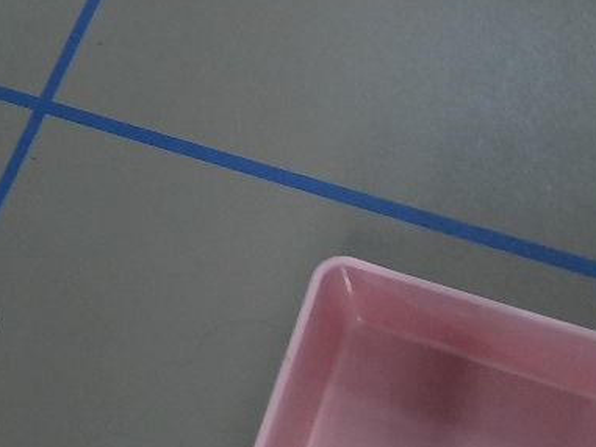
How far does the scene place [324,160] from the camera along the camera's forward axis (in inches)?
18.44

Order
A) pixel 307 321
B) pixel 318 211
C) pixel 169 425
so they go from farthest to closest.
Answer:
pixel 318 211, pixel 169 425, pixel 307 321

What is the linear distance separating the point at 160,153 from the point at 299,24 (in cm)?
13.1

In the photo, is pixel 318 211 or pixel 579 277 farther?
pixel 318 211

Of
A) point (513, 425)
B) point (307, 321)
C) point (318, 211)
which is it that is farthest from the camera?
point (318, 211)

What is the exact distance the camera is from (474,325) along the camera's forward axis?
360 millimetres

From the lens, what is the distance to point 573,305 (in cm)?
42.1

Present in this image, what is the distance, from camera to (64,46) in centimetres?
52.2

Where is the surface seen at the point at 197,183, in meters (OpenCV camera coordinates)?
(-0.066, -0.026, 0.474)

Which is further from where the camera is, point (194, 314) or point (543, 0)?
point (543, 0)

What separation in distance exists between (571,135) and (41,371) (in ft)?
1.18

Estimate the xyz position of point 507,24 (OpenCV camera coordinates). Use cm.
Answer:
(13.6, -12.9, 48.2)

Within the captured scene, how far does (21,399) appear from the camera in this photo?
0.44m

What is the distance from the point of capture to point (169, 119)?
1.614 feet

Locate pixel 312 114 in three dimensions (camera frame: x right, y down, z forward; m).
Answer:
(0.009, -0.071, 0.480)

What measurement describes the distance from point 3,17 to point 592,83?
414mm

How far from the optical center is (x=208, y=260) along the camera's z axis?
0.46 metres

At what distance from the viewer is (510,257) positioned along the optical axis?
0.43 meters

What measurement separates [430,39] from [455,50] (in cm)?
1.8

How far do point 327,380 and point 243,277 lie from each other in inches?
3.32

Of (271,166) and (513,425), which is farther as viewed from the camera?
(271,166)

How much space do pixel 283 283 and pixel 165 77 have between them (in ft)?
0.56

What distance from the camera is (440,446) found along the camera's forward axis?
401mm
